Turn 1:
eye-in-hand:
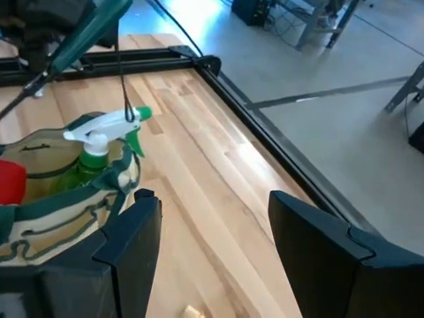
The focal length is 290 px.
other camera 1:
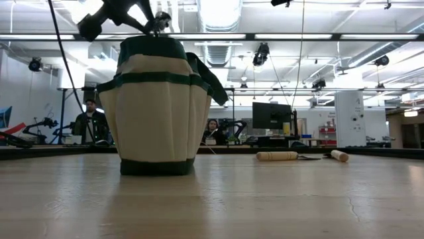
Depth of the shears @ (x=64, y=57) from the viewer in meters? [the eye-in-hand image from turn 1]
around 0.215 metres
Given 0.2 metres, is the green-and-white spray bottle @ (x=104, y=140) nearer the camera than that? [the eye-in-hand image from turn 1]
no
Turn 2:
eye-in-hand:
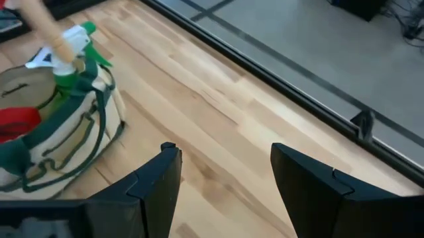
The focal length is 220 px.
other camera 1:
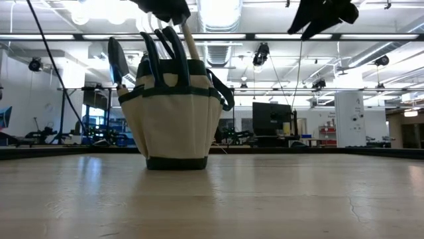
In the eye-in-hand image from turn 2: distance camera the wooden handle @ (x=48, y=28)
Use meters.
around 0.193 metres
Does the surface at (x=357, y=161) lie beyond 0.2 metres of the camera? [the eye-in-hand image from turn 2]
yes
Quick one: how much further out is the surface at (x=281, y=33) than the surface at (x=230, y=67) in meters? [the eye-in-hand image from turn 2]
around 1.487 metres
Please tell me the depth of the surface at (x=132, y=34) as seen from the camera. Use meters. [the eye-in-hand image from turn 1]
around 0.772 metres
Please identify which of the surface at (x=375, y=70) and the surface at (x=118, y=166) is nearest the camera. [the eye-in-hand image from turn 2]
the surface at (x=118, y=166)
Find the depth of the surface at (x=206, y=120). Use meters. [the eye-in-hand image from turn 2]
around 0.415 metres
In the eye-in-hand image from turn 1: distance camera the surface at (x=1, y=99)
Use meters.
around 0.494 metres
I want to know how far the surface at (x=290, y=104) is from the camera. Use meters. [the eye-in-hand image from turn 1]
around 2.390 metres
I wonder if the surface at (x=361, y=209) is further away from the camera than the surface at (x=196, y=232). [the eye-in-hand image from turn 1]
yes
